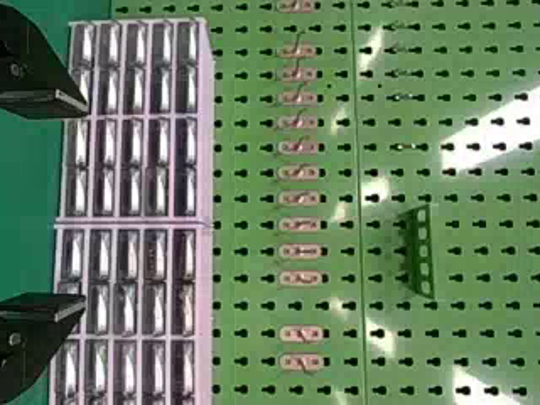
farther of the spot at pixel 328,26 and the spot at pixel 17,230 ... The spot at pixel 328,26
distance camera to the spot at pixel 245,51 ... 745 millimeters
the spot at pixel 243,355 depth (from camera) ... 657 millimeters
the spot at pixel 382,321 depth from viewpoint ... 677 millimeters
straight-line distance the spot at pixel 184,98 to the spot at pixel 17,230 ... 298 millimeters
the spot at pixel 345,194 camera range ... 703 millimeters
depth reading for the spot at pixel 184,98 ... 560 millimeters
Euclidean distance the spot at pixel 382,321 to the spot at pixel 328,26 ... 585 millimeters
